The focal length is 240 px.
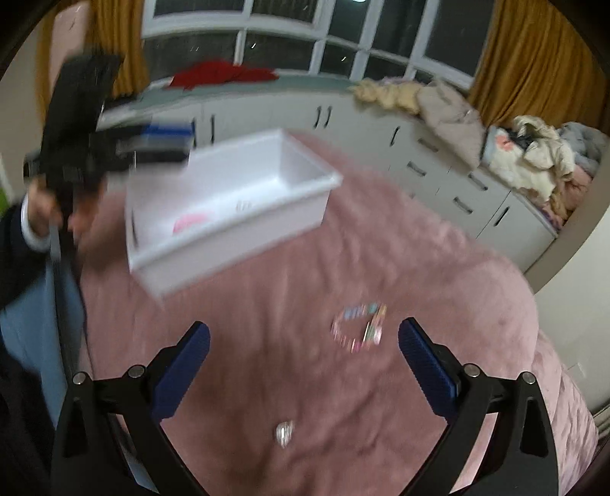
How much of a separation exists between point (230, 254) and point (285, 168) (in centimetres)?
21.1

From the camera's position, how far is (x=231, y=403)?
0.213 meters

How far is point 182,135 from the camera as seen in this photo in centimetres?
20.3

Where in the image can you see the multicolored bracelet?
[360, 328]

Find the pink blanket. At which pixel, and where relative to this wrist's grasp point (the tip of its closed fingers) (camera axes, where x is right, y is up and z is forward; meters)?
(267, 313), offset (-0.050, -0.040, 0.162)

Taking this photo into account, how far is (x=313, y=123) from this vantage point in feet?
3.975

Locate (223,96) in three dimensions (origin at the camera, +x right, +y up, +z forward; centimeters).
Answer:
(-34.8, 66.4, 78.7)

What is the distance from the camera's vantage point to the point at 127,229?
0.233 metres

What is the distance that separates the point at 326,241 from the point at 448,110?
3.884 ft

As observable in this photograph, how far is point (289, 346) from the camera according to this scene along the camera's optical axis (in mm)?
271

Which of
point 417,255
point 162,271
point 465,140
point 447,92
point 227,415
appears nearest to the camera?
point 227,415

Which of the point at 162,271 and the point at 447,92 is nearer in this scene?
the point at 162,271

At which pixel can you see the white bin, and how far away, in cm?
[228, 229], 27.1 cm

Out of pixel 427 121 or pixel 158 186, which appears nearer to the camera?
pixel 158 186

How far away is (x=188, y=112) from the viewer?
74.2 cm

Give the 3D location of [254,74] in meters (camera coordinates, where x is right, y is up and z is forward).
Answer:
(-0.266, 0.942, 0.950)

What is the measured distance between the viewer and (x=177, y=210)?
376 millimetres

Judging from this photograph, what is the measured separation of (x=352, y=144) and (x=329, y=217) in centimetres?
138.2

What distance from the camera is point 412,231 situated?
402 millimetres

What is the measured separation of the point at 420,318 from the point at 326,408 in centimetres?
17.7
